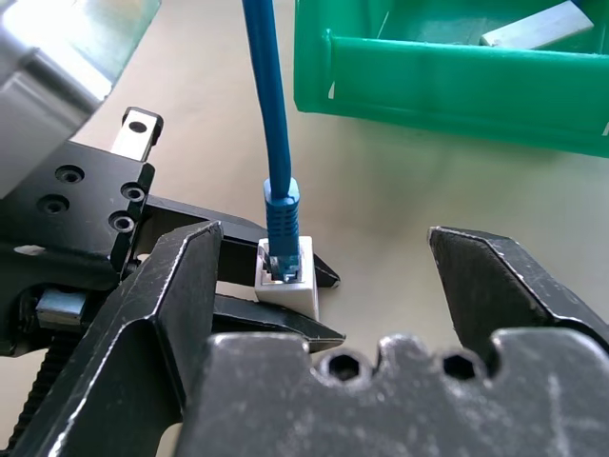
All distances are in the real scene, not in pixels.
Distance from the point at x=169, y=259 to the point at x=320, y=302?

The distance is about 7.5 centimeters.

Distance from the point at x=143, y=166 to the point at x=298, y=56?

The distance is about 7.2 centimeters.

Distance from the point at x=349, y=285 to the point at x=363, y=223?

The distance is about 2.5 centimeters.

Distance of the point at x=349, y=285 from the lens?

Somewhere near 13.7 centimeters.

